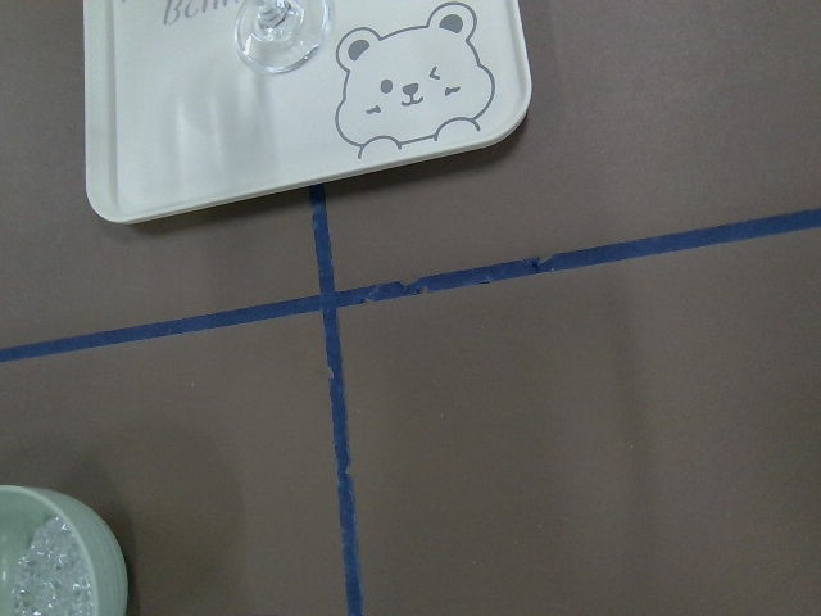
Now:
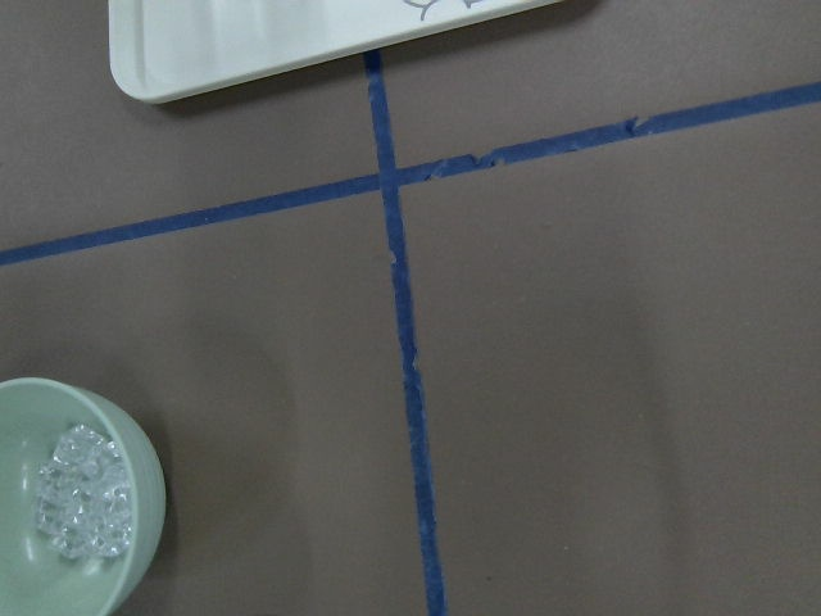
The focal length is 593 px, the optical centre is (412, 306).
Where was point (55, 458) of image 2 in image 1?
[33, 548]
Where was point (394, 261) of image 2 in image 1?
[331, 376]
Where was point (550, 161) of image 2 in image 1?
[468, 291]
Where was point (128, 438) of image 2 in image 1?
[90, 538]
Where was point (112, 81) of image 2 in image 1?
[87, 201]
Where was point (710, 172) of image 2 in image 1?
[603, 308]
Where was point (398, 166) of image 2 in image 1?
[336, 289]
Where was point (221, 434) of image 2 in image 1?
[178, 528]
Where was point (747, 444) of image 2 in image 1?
[632, 555]
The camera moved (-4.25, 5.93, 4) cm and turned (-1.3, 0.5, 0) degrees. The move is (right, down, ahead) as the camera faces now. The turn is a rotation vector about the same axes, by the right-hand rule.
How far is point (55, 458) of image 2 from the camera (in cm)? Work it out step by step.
Match in image 1: (33, 548)
Lens distortion: small
With the camera's turn undone = (33, 548) rotated by (1.3, -0.5, 0) degrees = (29, 534)
Parallax in y = 534 − 458 = 76 px
Pixels from centre = 534 − 306 = 228 px
Depth = (focal length × move down − pixels from centre × move ahead) ÷ parallax = (593 × 5.93 − 228 × 4) ÷ 76 = (3516.49 − 912) ÷ 76 = 2604.49 ÷ 76 = 34.3 cm
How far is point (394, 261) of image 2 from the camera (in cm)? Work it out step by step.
Match in image 1: (331, 376)
Lens distortion: small
With the camera's turn undone = (331, 376) rotated by (1.3, -0.5, 0) degrees = (326, 362)
Parallax in y = 362 − 261 = 101 px
Pixels from centre = 362 − 306 = 56 px
Depth = (focal length × move down − pixels from centre × move ahead) ÷ parallax = (593 × 5.93 − 56 × 4) ÷ 101 = (3516.49 − 224) ÷ 101 = 3292.49 ÷ 101 = 32.6 cm
